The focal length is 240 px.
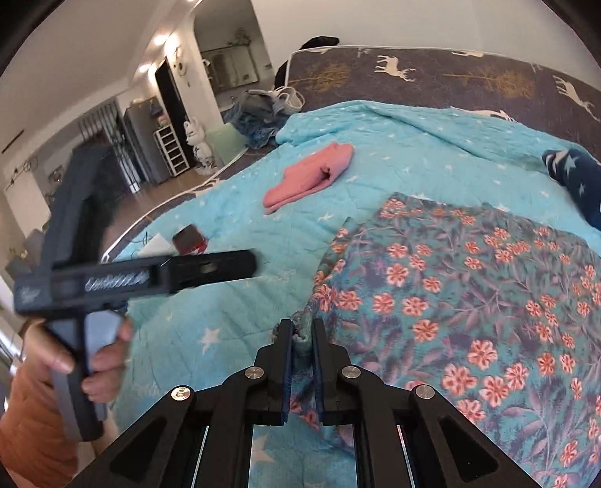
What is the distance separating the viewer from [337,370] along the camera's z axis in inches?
2.94

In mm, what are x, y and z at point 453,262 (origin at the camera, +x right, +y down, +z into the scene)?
(126, 12, 168)

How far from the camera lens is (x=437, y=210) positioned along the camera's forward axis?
23.4 centimetres

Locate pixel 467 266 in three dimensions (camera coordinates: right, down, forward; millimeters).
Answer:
(136, 15, 160)

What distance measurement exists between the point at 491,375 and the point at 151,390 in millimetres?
271

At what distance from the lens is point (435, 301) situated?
0.143m

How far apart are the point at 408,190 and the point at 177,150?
3.923 m

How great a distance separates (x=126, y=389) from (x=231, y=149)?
116.9 centimetres

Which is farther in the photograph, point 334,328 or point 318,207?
point 318,207

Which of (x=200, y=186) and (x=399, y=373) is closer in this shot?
(x=399, y=373)

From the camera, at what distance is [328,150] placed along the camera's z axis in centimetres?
58.0

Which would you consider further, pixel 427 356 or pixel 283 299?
pixel 283 299

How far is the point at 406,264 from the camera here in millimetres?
178

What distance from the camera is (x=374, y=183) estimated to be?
1.146ft

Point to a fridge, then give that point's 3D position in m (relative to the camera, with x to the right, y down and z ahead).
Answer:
[140, 138], at (-2.555, -1.769, 2.954)

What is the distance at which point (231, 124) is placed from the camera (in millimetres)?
1097

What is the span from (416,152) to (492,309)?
414 mm

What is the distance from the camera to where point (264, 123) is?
3.482 ft
